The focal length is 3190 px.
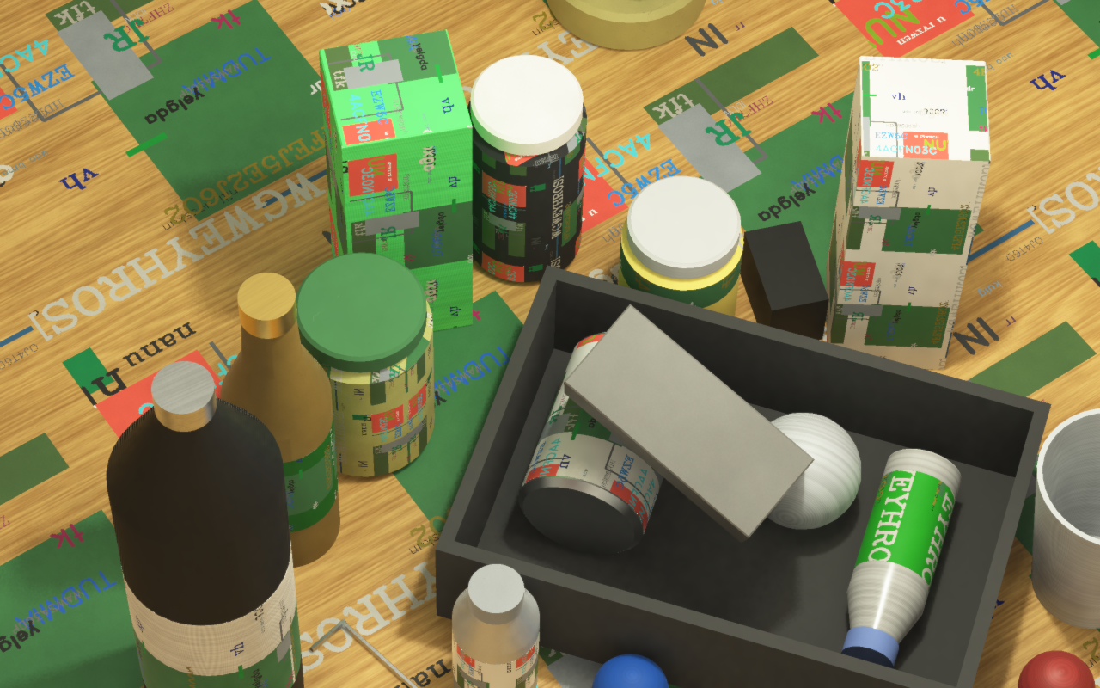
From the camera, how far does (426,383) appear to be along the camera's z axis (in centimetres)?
181.4

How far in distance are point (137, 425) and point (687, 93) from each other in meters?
0.57

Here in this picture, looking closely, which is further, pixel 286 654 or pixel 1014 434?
pixel 1014 434

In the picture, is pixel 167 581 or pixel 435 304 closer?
pixel 167 581

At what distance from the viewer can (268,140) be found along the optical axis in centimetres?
199.4

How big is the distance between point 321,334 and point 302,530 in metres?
0.11

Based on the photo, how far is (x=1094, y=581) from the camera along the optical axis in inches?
69.12

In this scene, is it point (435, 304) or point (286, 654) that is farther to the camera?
point (435, 304)

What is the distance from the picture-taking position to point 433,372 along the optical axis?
183.3 cm

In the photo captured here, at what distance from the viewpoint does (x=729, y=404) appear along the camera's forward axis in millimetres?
1720

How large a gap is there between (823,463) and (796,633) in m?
0.10

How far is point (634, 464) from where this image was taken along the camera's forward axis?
178.8 cm

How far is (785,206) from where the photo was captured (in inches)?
77.71

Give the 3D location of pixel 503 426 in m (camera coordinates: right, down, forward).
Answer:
(-0.026, 0.046, 1.806)

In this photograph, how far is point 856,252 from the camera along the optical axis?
5.943 feet

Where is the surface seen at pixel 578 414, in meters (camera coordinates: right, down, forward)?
(0.016, 0.040, 1.800)

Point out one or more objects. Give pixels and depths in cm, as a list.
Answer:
- bottle (899, 553): 178.5 cm

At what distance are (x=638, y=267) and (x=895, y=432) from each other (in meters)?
0.18
